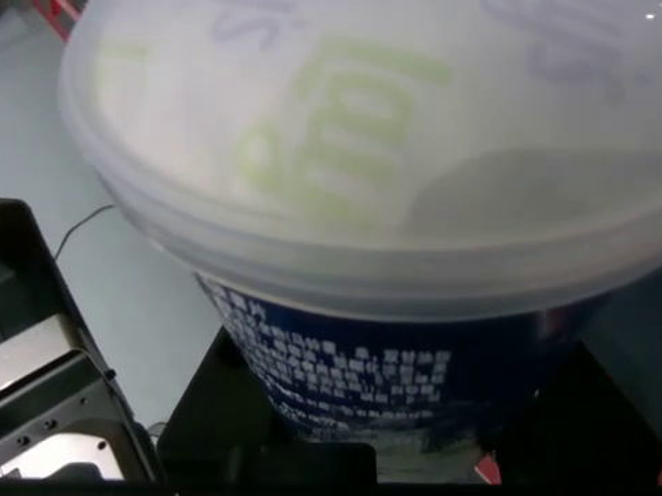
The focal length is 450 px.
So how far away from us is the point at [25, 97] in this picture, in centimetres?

Approximately 192.7 centimetres.

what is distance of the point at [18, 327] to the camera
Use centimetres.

That's 47.7 centimetres.

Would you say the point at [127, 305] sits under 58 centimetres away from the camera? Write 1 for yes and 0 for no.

0

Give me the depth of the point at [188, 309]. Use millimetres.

It's 1332 millimetres away.

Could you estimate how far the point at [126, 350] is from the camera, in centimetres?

The depth is 131.9 centimetres.

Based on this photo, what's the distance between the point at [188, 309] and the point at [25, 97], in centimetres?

It comes to 133.1 centimetres.

